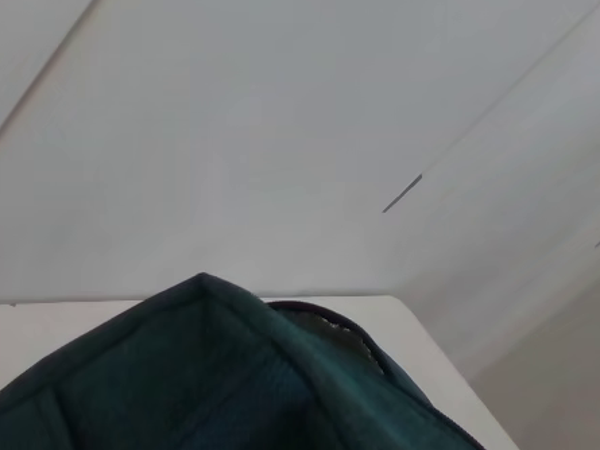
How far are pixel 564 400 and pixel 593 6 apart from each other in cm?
126.0

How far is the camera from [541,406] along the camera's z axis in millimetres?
1707

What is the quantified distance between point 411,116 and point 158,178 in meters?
0.195

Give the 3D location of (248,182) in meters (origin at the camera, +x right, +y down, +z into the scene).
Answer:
(-0.031, -0.025, 0.489)

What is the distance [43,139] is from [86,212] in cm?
7.1

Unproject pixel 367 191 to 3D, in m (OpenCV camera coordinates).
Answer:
(0.049, -0.024, 0.607)

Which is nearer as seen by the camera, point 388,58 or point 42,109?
point 42,109

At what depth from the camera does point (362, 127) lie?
1.695ft

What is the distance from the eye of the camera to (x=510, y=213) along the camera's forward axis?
2.891 feet

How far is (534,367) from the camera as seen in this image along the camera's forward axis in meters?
1.703

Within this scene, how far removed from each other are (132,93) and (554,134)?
490 millimetres

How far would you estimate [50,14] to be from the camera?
29.5cm

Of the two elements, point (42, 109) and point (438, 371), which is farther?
point (438, 371)

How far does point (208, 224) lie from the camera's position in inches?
19.75

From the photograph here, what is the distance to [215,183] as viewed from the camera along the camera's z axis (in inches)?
18.38

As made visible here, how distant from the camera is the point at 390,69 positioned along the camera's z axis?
1.562 ft

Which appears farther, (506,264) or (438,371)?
(506,264)

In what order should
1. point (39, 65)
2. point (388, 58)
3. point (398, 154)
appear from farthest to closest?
point (398, 154) → point (388, 58) → point (39, 65)

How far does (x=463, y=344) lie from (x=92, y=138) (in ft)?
3.559

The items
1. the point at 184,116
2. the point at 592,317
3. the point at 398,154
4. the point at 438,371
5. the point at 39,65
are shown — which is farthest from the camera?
the point at 592,317

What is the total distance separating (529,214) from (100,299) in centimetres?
57.4

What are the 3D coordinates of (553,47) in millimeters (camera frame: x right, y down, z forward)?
(176, -124, 589)

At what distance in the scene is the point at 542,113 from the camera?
686mm
